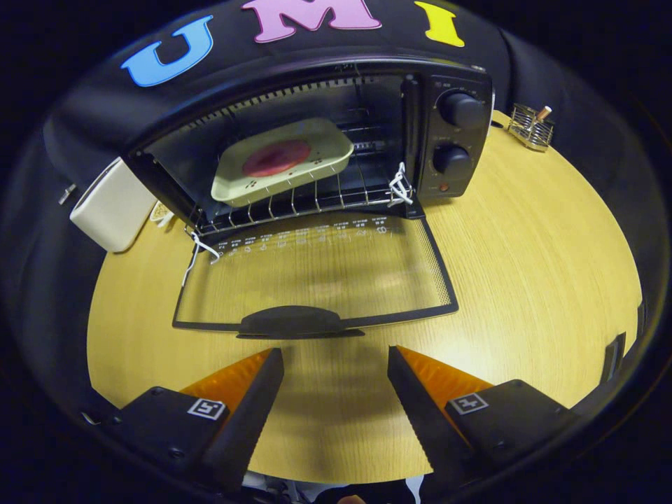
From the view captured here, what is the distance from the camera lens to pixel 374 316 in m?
0.196

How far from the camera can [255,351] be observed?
196 mm

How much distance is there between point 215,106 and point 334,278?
0.215 m

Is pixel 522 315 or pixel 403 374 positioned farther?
pixel 522 315

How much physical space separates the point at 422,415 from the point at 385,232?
8.17 inches

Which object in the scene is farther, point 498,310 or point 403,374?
point 498,310

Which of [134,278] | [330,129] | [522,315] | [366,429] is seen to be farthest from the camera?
[134,278]

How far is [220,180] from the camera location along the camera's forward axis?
22.2cm

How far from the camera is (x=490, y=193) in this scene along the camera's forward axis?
0.257 metres

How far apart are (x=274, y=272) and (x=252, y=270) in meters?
0.030

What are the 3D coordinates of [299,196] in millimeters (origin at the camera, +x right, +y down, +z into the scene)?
(-38, -67, 232)

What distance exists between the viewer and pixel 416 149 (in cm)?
18.5

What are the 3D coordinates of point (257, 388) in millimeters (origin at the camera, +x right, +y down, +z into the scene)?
(-39, 79, 91)

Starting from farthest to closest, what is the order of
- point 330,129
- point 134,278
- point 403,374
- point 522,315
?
point 134,278 > point 330,129 > point 522,315 > point 403,374

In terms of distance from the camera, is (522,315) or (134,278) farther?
(134,278)

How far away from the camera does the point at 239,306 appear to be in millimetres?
227

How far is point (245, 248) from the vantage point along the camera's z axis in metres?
0.271

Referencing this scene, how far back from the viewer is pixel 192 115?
126 millimetres

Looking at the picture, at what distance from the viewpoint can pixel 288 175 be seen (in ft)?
0.685

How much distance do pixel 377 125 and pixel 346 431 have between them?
370mm

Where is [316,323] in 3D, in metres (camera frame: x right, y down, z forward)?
(-0.017, 0.072, 0.192)

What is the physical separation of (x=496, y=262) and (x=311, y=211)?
0.206m

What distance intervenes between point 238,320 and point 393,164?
257 mm
